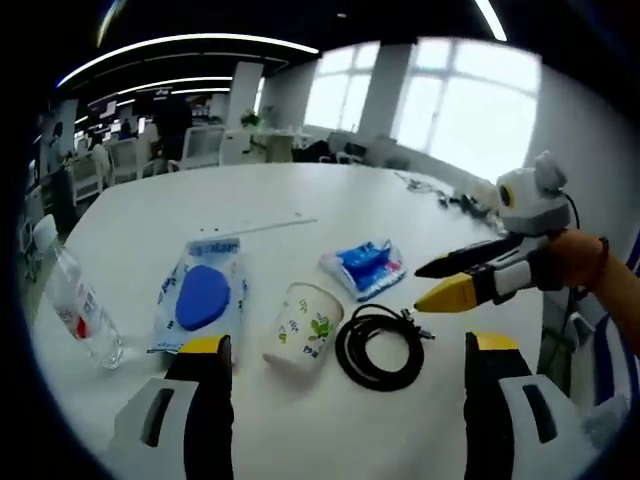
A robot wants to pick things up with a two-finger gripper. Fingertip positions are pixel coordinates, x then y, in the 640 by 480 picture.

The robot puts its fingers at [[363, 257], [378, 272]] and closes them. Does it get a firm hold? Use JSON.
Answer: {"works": true}

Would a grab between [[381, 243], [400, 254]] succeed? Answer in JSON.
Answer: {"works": false, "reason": "slips"}

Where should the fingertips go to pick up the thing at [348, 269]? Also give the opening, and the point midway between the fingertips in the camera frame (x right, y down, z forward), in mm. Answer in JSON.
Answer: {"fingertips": [[351, 260], [375, 276]], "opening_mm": 52, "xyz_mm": [36, 36, 349]}

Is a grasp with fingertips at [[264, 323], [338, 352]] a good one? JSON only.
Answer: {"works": true}

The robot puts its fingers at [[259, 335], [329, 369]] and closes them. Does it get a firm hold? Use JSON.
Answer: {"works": true}

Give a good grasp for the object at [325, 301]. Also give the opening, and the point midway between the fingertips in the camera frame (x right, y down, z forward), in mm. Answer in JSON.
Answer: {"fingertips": [[266, 320], [341, 345]], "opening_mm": 80, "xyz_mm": [-38, 86, 195]}

